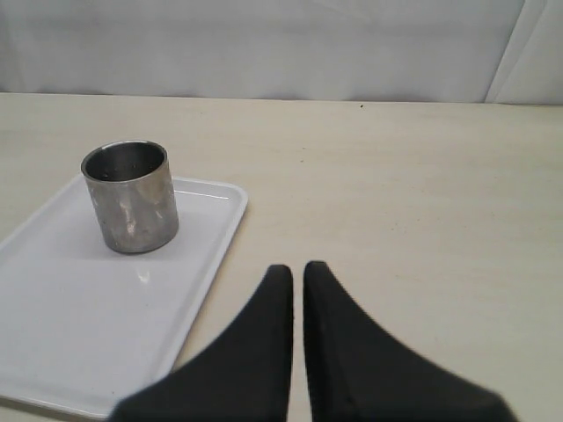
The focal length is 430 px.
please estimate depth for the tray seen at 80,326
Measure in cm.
33.1cm.

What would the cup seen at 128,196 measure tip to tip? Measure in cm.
10.7cm.

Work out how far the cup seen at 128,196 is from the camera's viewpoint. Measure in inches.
14.2in.

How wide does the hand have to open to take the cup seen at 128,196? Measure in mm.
69mm.

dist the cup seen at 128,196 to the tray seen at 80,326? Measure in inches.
4.2in.

